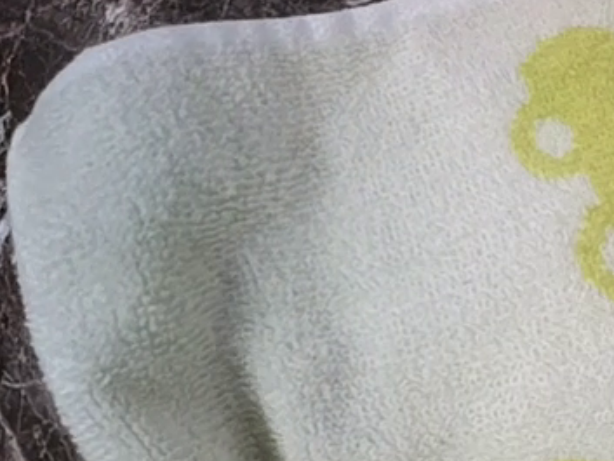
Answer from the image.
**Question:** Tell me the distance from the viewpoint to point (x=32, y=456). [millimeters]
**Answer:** The depth is 124 millimeters.

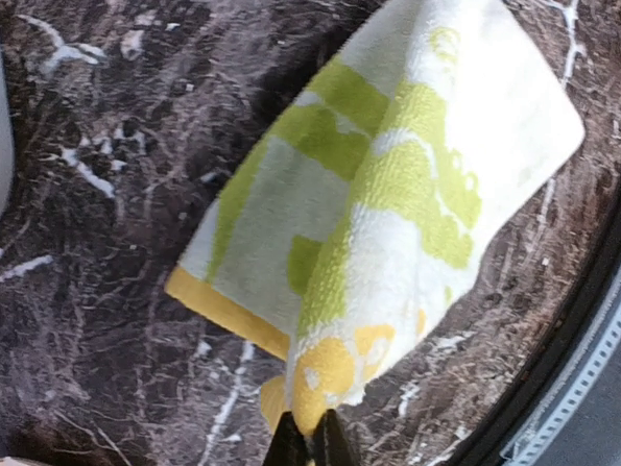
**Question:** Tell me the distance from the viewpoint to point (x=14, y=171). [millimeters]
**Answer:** The depth is 149 millimeters.

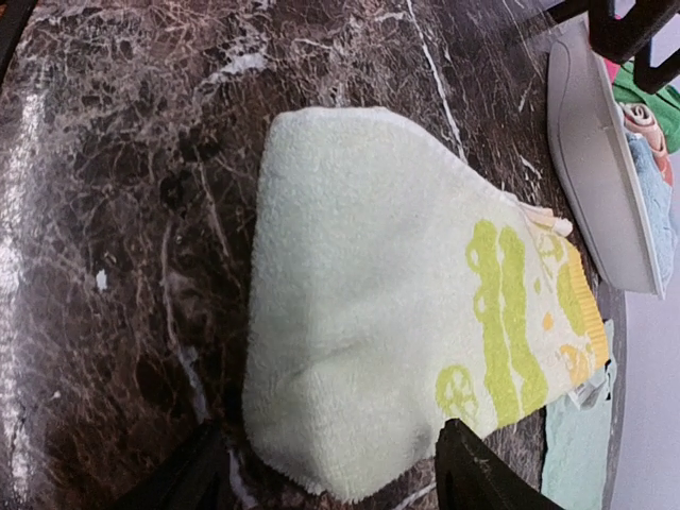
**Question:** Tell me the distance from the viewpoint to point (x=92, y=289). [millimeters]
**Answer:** The depth is 83 millimeters.

